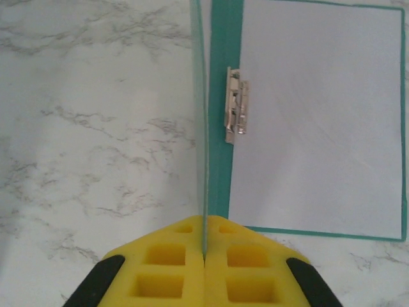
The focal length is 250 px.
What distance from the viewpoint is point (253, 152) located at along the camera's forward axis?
313mm

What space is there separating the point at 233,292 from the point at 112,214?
279 millimetres

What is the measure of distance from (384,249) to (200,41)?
0.346m

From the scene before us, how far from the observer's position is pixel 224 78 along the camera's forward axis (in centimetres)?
32.4

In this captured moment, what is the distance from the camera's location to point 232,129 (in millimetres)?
317

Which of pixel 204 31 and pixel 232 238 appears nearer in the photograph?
pixel 232 238

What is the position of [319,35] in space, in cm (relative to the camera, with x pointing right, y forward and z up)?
(15.4, 33.0, 15.6)

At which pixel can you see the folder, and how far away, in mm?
[220,160], 312 mm

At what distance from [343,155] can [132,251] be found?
0.314m

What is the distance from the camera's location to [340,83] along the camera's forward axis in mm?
322

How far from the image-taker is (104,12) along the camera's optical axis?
337 millimetres

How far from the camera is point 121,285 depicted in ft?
0.173

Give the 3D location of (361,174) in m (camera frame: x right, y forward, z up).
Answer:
(0.196, 0.309, -0.028)

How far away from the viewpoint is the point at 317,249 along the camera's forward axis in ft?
0.982

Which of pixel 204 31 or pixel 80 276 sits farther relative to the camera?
pixel 204 31

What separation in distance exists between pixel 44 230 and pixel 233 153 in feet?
0.827

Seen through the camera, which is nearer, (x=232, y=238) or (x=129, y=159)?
(x=232, y=238)

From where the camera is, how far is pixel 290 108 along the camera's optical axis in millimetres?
319
